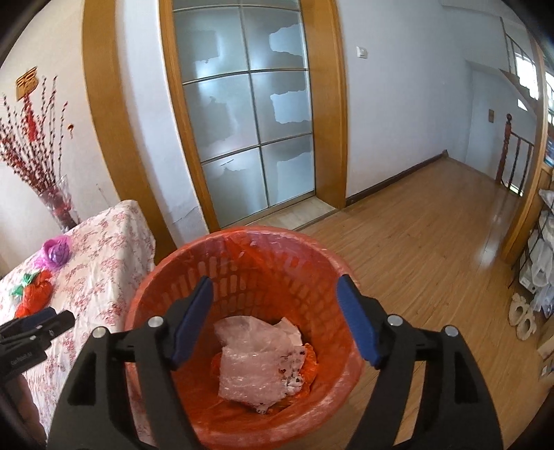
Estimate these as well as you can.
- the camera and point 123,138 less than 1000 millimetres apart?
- yes
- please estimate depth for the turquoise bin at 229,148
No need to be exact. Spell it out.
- not in the image
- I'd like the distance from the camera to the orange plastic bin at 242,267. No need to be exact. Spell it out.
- three hundred thirty-seven millimetres
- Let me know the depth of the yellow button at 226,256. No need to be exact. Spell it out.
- not in view
